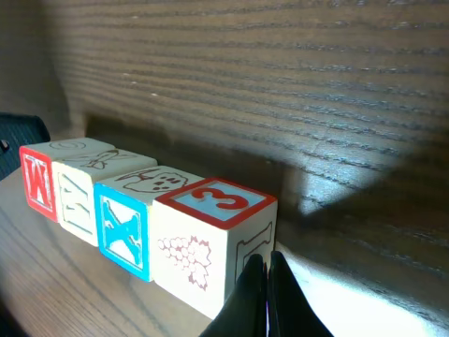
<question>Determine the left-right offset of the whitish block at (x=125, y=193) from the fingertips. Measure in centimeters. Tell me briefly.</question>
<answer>4.5cm to the left or so.</answer>
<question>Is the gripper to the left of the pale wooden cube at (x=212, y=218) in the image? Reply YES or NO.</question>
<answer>NO</answer>
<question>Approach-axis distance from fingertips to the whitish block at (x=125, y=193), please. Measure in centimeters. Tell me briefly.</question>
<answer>1.5cm ahead.</answer>
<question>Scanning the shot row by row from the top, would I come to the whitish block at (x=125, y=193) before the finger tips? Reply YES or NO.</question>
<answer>YES.</answer>
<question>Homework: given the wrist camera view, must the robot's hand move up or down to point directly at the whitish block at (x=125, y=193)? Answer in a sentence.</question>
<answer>Go up to aim at the whitish block at (x=125, y=193).</answer>
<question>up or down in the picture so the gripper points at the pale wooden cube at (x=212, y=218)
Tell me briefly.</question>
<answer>Up, as the camera sees it.</answer>
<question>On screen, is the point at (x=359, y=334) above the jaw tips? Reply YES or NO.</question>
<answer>NO.</answer>
